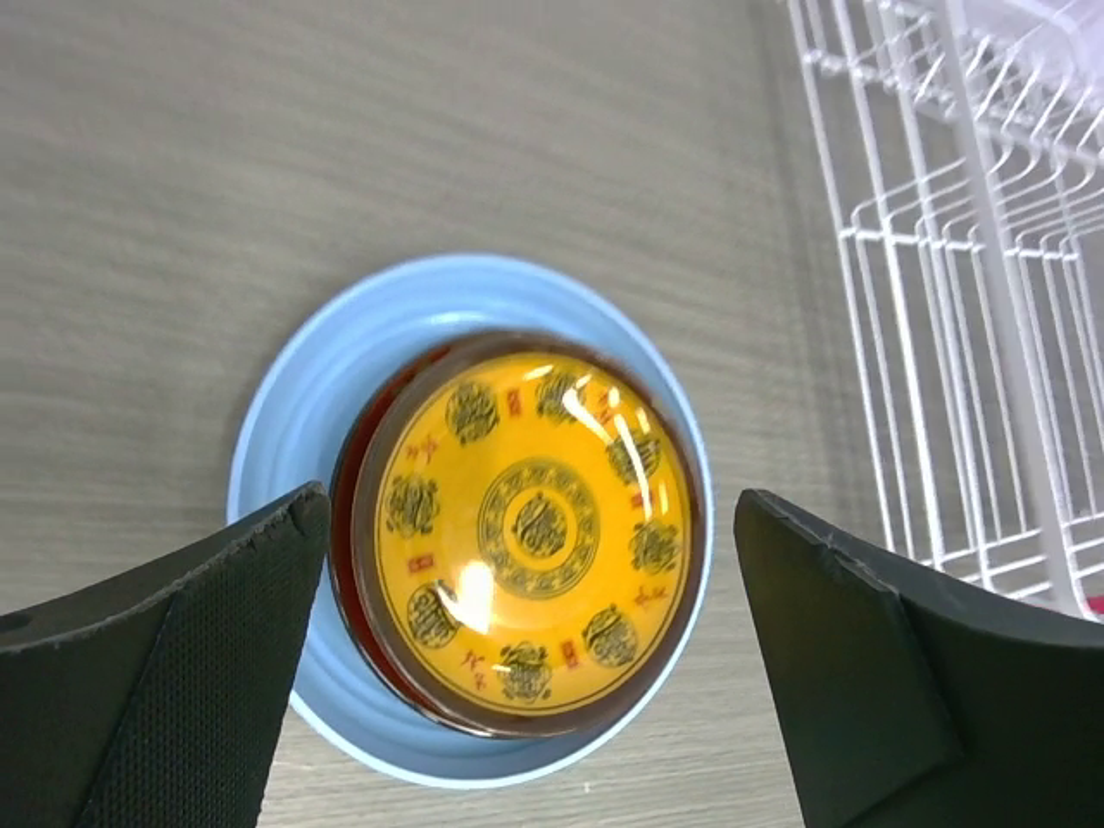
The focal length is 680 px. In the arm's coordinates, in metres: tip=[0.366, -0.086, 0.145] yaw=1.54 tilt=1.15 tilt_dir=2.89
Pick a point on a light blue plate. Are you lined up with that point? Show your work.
Light blue plate: pixel (420, 302)
Spot straight below the gripper: (413, 526)
Error right in the picture ≈ 0.002 m
Error up in the picture ≈ 0.088 m
Picture right, in the arm's axes = (cos(yaw), sin(yaw)) = (cos(1.54), sin(1.54)) = (0.031, 1.000)
Picture up, in the arm's axes = (-sin(yaw), cos(yaw)) = (-1.000, 0.031)
Move = error right · picture right + error up · picture up = 0.002 · (0.031, 1.000) + 0.088 · (-1.000, 0.031) = (-0.088, 0.005) m
New position = tip + move = (0.366, -0.086) + (-0.088, 0.005) = (0.278, -0.081) m
Distance to move = √((-0.088)² + 0.005²) = 0.088 m
Lined up (within 0.02 m)? 0.088 ≥ 0.02, so no
